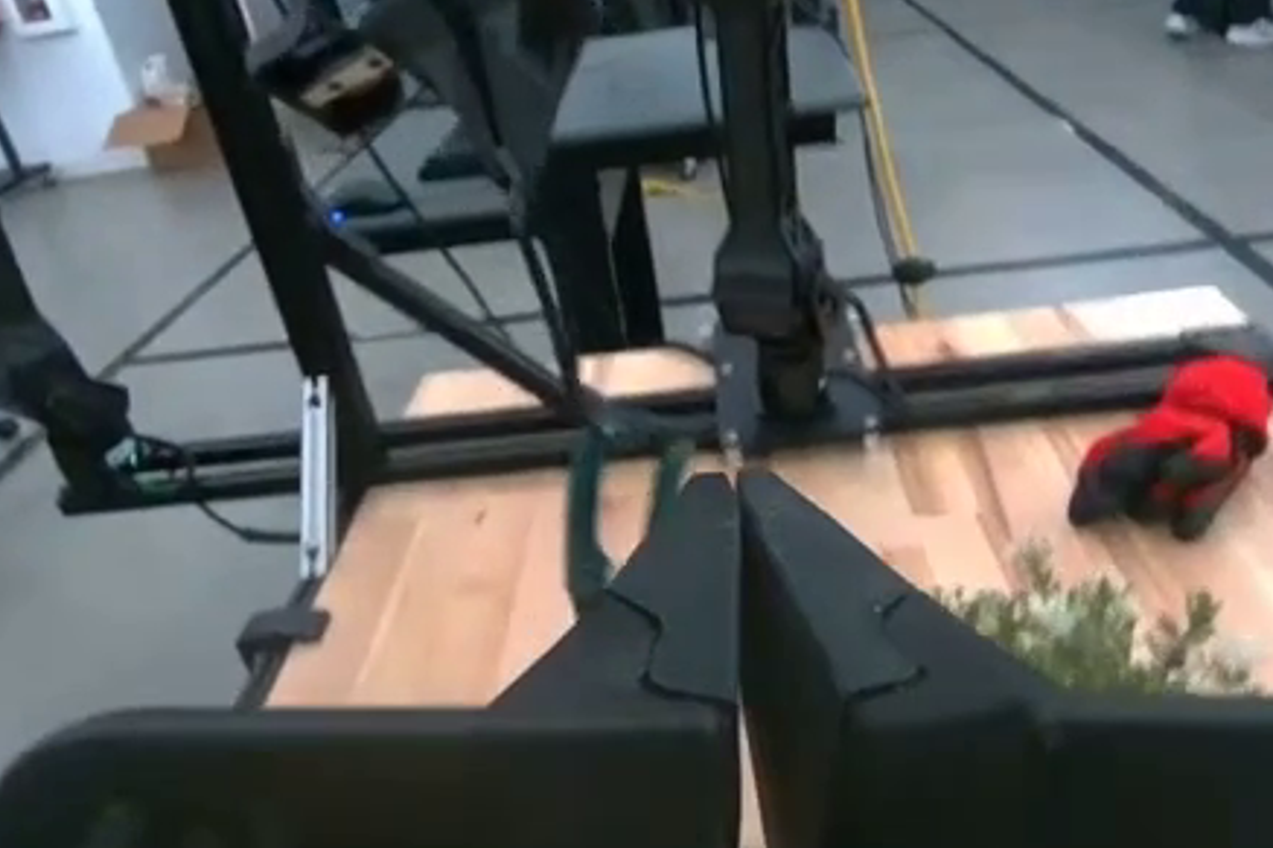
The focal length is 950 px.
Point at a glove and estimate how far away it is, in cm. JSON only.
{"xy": [1163, 470], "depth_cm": 59.0}
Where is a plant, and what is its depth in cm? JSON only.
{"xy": [1067, 630], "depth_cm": 28.9}
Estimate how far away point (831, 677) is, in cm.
6.7
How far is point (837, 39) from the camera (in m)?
1.39
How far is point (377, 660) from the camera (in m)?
0.61
